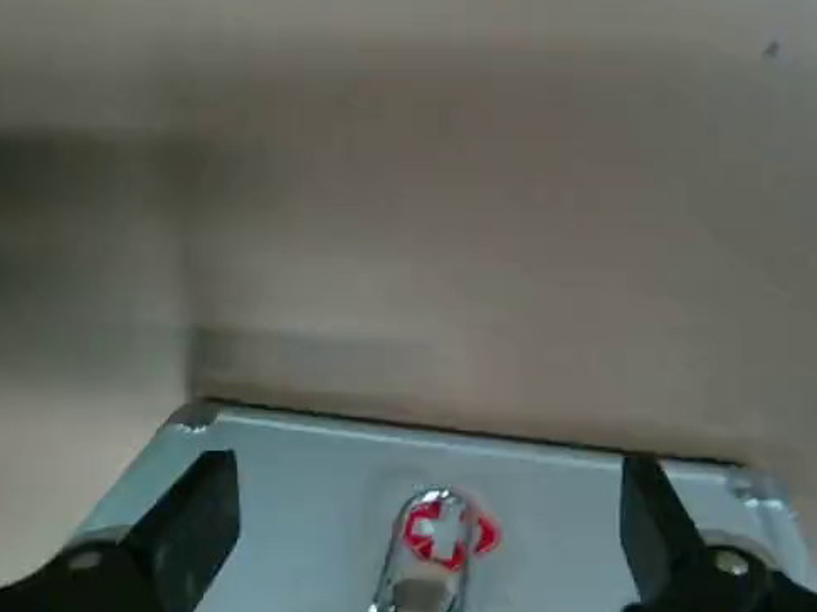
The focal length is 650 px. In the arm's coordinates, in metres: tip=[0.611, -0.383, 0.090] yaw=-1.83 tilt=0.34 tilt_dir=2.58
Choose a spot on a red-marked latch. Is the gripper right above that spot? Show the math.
Red-marked latch: at (434, 537)
Spot straight below the gripper: (476, 280)
Error right in the image ≈ -0.007 m
Error up in the image ≈ -0.060 m
Image right, in the arm's axes = (cos(yaw), sin(yaw)) = (cos(-1.83), sin(-1.83)) = (-0.256, -0.967)
Image up, in the arm's axes = (-sin(yaw), cos(yaw)) = (0.967, -0.256)
Move = error right × image right + error up × image up = -0.007 × (-0.256, -0.967) + (-0.060) × (0.967, -0.256) = (-0.056, 0.022) m
Target = tip + move = (0.611, -0.383) + (-0.056, 0.022) = (0.555, -0.361) m
Length of the move = √((-0.056)² + 0.022²) = 0.060 m
Lined up (within 0.02 m)? 0.060 ≥ 0.02, so no
